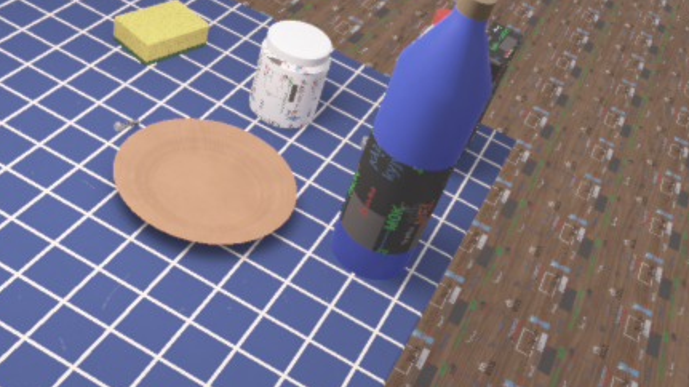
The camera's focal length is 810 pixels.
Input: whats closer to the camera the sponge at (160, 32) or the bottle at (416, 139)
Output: The bottle.
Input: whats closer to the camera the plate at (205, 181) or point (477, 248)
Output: The plate at (205, 181).
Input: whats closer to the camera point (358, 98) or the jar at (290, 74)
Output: The jar at (290, 74).
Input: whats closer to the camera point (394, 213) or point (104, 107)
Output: Point (394, 213).
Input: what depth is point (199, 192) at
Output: Around 86.6cm.
